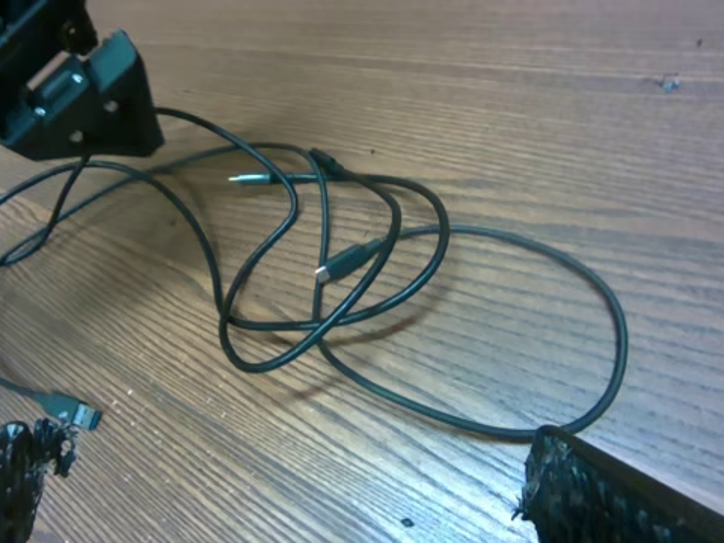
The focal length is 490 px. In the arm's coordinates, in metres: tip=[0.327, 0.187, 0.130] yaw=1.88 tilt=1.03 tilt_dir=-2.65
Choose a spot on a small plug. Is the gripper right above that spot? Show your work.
Small plug: pixel (65, 408)
Going straight down, the gripper lands at: (390, 523)
Error right in the picture ≈ -0.189 m
Error up in the picture ≈ 0.067 m
Picture right, in the arm's axes = (cos(yaw), sin(yaw)) = (cos(1.88), sin(1.88)) = (-0.304, 0.953)
Picture up, in the arm's axes = (-sin(yaw), cos(yaw)) = (-0.953, -0.304)
Move = error right × picture right + error up × picture up = -0.189 × (-0.304, 0.953) + 0.067 × (-0.953, -0.304) = (-0.006, -0.200) m
New position = tip + move = (0.327, 0.187) + (-0.006, -0.200) = (0.321, -0.013) m
Distance to move = √((-0.006)² + (-0.200)²) = 0.200 m
Lined up (within 0.02 m)? 0.200 ≥ 0.02, so no
